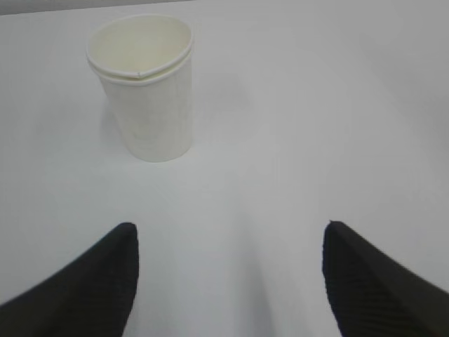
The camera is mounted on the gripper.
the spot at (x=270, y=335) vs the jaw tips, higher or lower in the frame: lower
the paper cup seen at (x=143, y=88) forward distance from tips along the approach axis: 0.101 metres
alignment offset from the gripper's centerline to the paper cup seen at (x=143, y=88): 0.050 metres to the left; 0.038 metres up
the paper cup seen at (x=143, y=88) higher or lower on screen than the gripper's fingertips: higher
